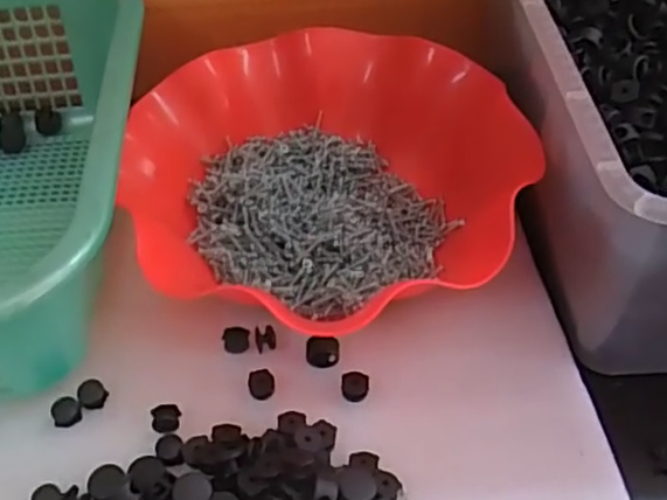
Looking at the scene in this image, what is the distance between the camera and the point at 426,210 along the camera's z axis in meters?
0.431

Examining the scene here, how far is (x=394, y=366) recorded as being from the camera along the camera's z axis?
1.212 feet

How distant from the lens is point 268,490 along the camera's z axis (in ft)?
0.997

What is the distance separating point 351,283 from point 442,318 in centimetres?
5.6

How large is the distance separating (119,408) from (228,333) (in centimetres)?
6.5

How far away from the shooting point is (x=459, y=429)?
0.348 meters

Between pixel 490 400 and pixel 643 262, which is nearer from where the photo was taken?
pixel 643 262

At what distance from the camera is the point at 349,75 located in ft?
1.526

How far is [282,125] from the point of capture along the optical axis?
1.534 feet

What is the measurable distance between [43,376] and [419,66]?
0.282 meters

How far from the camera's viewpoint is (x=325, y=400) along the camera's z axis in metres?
0.356

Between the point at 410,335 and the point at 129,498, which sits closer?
the point at 129,498

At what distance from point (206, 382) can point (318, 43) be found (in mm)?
231

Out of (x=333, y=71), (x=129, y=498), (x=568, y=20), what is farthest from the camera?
(x=333, y=71)

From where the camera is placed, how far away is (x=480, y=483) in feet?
1.080

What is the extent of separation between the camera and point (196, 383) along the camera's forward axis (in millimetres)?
368

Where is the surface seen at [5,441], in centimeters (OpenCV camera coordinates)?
(-15.6, 9.1, 34.1)

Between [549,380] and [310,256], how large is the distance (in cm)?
13.7

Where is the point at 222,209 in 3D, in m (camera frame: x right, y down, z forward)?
(-0.064, -0.023, 0.418)

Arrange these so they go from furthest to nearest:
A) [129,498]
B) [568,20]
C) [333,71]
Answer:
1. [333,71]
2. [568,20]
3. [129,498]

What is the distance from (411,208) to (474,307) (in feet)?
0.239

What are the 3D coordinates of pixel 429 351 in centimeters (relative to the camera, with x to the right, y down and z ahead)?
(4.9, 5.2, 37.6)

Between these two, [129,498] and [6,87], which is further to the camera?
[6,87]
